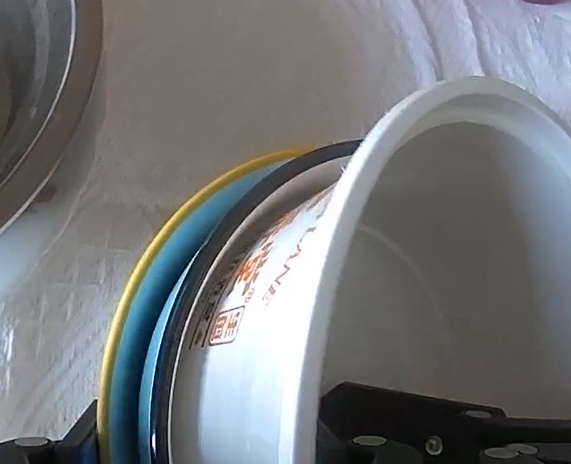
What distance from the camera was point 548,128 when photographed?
141 mm

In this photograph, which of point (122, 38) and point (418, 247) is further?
point (122, 38)

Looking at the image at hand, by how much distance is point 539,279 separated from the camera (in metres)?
0.169

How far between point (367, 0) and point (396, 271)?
18.8 centimetres

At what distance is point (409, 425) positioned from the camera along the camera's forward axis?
12.8 cm

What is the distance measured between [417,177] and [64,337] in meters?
0.119

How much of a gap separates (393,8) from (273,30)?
8.8 cm

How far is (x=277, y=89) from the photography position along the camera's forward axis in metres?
0.257

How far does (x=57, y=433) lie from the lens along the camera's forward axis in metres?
0.171

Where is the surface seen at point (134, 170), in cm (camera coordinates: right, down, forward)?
(-5.4, -2.3, 21.3)

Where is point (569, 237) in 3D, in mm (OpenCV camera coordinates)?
(82, 0, 160)

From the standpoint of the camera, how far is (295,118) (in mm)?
257

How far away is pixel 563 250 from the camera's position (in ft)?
0.534

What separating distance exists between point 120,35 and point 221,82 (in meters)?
0.046

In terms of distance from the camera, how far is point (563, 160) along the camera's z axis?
0.148 m

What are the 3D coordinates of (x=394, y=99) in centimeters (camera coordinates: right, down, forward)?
(5.5, -6.6, 29.3)

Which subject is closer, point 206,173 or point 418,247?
point 418,247

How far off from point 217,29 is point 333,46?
6.1 cm

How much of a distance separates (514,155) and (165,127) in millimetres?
131

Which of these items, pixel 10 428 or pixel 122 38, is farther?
pixel 122 38

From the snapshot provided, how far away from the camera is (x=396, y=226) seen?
17.0 cm
